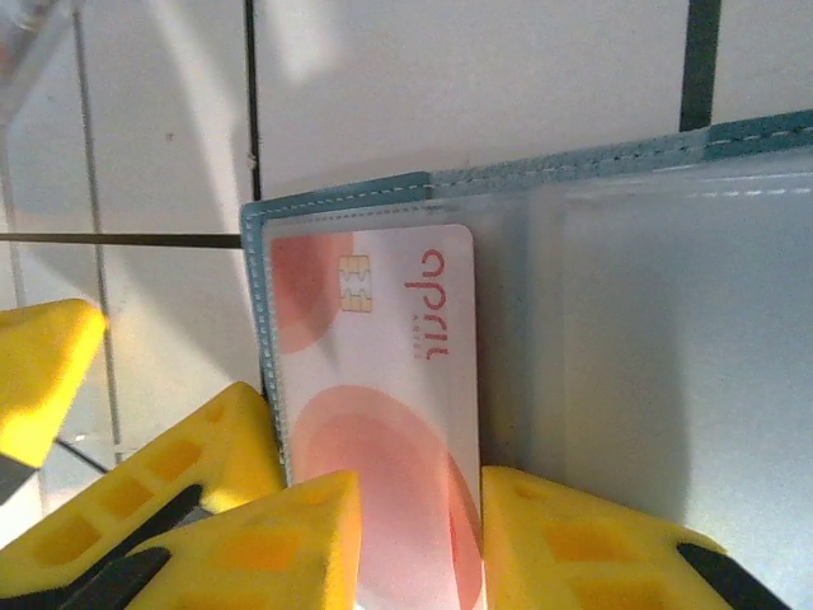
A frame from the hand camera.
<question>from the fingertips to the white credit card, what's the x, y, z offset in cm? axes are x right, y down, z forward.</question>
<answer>-0.6, -2.8, 0.2</answer>
